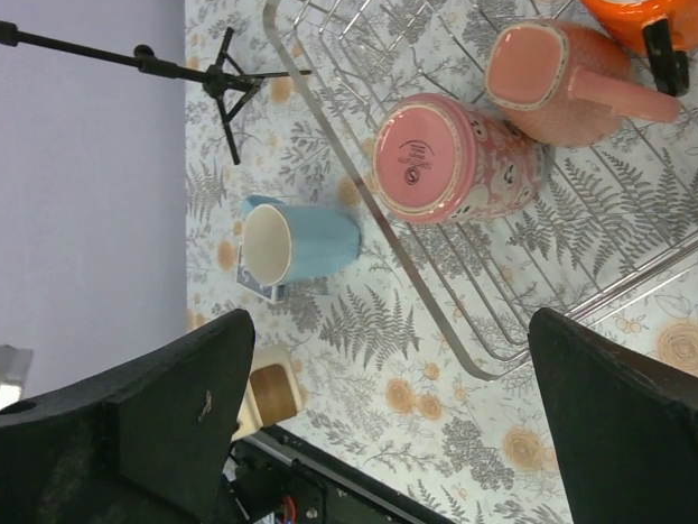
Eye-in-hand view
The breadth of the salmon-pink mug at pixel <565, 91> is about 75 mm.
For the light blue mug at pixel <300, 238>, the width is 77 mm.
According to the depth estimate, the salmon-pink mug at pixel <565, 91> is 278 mm from the camera.
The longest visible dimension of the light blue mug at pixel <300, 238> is 126 mm.
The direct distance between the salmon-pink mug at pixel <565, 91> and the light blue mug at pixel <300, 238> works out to 280 mm.
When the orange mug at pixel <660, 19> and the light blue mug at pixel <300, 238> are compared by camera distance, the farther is the light blue mug.
